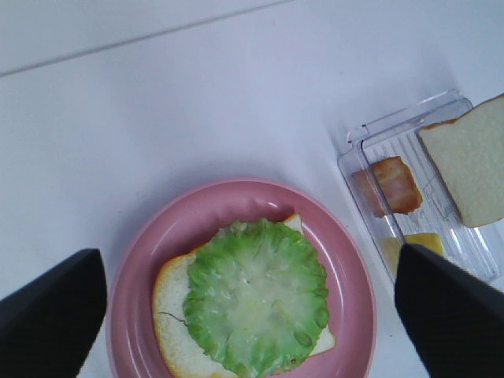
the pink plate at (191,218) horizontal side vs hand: left
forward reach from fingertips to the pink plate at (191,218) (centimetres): 18.0
